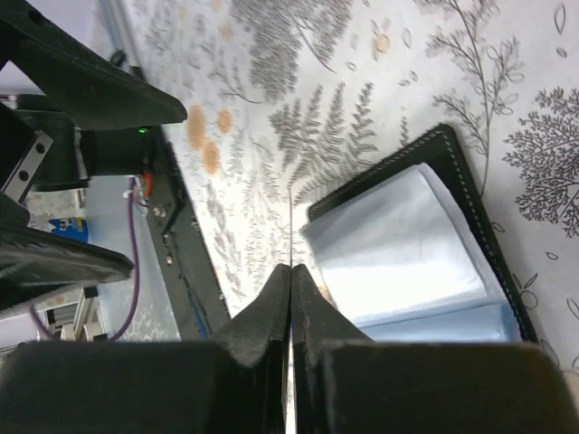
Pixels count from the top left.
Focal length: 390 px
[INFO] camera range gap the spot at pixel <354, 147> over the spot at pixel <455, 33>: 0.050 metres
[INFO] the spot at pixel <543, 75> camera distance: 0.136 metres
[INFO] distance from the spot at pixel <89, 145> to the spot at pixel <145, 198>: 0.097 metres
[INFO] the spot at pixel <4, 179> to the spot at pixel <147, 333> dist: 0.374 metres
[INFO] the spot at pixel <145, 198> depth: 0.471 metres
